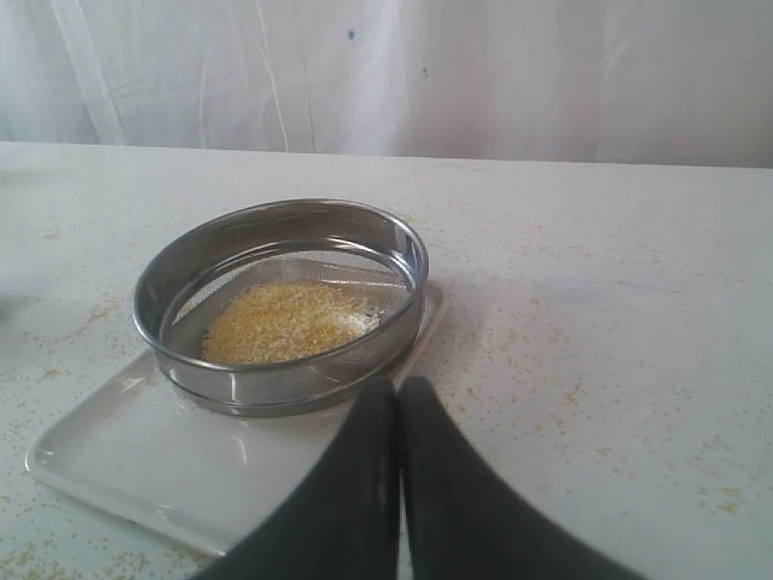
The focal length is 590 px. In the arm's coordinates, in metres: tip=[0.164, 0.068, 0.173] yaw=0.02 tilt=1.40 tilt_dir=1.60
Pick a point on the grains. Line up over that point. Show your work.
Grains: at (291, 324)
Going straight down, the gripper lands: below the image
Offset right in the image ≈ -0.078 m
Offset up in the image ≈ 0.269 m
Image right, in the arm's axes = (cos(yaw), sin(yaw)) = (cos(0.02), sin(0.02)) = (1.000, 0.020)
Image up, in the arm's axes = (-sin(yaw), cos(yaw)) = (-0.020, 1.000)
Move = offset right × image right + offset up × image up = -0.078 × (1.000, 0.020) + 0.269 × (-0.020, 1.000) = (-0.083, 0.267) m
Target = tip + move = (0.164, 0.068) + (-0.083, 0.267) = (0.081, 0.335) m
Distance to move = √((-0.083)² + 0.267²) = 0.280 m
Lined up before the move (within 0.02 m)? 0.280 ≥ 0.02, so no
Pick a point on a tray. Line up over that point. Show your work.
Tray: at (156, 467)
Going straight down, the gripper lands: below the image
Offset right in the image ≈ -0.144 m
Offset up in the image ≈ 0.156 m
Image right, in the arm's axes = (cos(yaw), sin(yaw)) = (cos(0.02), sin(0.02)) = (1.000, 0.020)
Image up, in the arm's axes = (-sin(yaw), cos(yaw)) = (-0.020, 1.000)
Move = offset right × image right + offset up × image up = -0.144 × (1.000, 0.020) + 0.156 × (-0.020, 1.000) = (-0.147, 0.153) m
Target = tip + move = (0.164, 0.068) + (-0.147, 0.153) = (0.017, 0.221) m
Distance to move = √((-0.147)² + 0.153²) = 0.212 m
Lined up before the move (within 0.02 m)? 0.212 ≥ 0.02, so no
